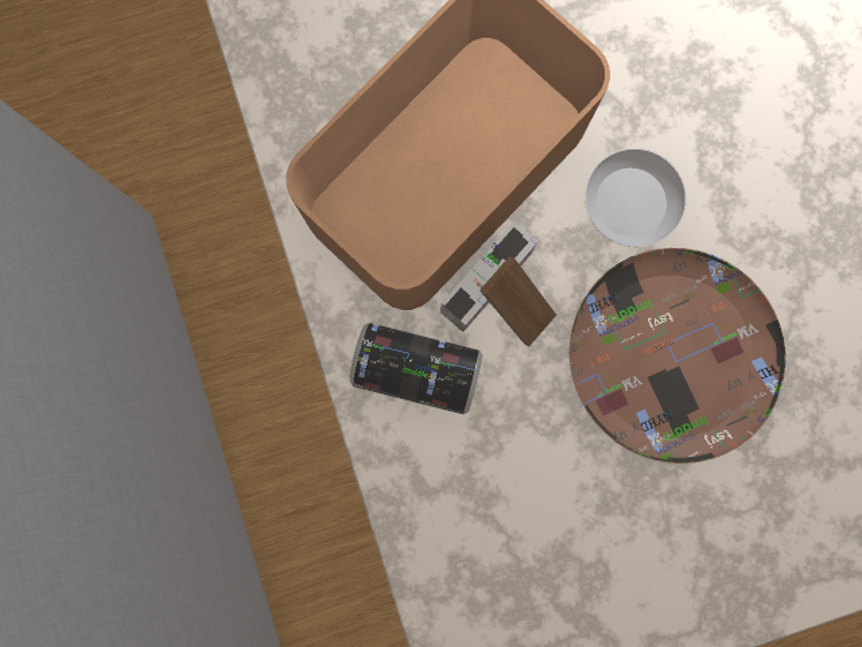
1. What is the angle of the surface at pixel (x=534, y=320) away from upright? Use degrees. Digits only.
40
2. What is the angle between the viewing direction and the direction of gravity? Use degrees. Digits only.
7
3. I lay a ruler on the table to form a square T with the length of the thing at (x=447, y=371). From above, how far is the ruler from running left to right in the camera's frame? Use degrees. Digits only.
75
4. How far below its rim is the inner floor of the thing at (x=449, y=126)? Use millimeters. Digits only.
131
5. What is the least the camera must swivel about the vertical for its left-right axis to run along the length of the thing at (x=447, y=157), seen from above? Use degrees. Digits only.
47
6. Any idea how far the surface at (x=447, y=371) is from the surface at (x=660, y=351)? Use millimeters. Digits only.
230
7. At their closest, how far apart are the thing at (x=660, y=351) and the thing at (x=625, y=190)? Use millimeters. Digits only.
5
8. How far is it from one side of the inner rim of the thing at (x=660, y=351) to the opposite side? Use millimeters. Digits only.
216
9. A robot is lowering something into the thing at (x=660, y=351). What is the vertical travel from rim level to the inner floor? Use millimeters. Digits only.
20
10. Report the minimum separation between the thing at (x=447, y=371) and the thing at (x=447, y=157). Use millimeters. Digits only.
25
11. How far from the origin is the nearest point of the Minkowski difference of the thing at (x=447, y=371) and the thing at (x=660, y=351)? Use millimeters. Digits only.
88
